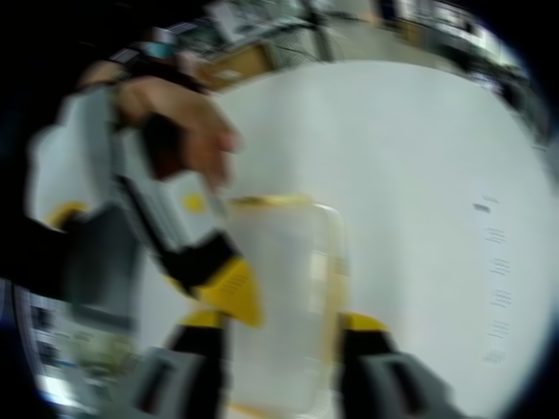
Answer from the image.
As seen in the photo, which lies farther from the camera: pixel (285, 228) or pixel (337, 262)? Pixel (285, 228)
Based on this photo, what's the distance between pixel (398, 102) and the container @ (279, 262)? Approx. 35.8cm
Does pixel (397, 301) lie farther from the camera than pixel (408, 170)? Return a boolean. False
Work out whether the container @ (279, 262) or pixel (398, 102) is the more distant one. Pixel (398, 102)
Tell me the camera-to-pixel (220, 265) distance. Approx. 8.7cm
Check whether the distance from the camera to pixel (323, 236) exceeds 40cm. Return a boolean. False
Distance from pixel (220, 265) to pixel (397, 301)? Approx. 17.1cm
